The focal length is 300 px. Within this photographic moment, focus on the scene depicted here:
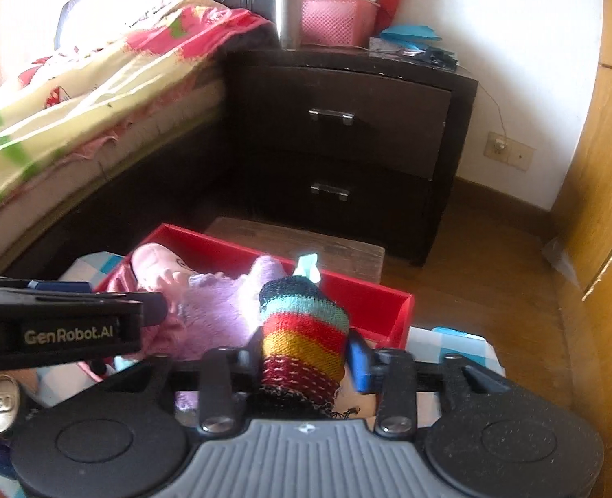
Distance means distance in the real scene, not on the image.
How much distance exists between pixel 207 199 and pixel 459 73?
0.628 m

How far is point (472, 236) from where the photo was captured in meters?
0.866

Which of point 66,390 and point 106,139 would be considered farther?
point 106,139

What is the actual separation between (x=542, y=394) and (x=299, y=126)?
0.811 m

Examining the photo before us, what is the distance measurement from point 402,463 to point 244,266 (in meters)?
0.273

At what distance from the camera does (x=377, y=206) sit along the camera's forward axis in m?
0.681

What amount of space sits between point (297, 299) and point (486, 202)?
1033 millimetres

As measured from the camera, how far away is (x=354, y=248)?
0.427m

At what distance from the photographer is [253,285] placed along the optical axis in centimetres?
21.9

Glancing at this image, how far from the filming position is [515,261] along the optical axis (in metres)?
0.784

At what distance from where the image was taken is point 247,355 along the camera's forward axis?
3.64 inches

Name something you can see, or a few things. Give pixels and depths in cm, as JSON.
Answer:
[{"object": "red box", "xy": [368, 294], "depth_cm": 26.5}, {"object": "low wooden stool", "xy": [344, 245], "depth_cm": 43.1}, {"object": "lilac towel", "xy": [222, 302], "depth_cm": 23.0}, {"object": "striped knitted sock", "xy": [303, 327], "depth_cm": 11.2}, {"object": "pink plush toy", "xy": [157, 261], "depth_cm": 26.6}]

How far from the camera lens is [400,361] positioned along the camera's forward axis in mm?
83

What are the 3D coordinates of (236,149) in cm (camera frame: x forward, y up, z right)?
(72.8, 25.3, -17.4)

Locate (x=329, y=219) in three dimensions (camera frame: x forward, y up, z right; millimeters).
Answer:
(759, 75, 58)

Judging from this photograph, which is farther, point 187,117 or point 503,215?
point 503,215

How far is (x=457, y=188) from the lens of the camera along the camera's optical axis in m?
0.940

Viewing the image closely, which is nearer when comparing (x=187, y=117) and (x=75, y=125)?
(x=75, y=125)
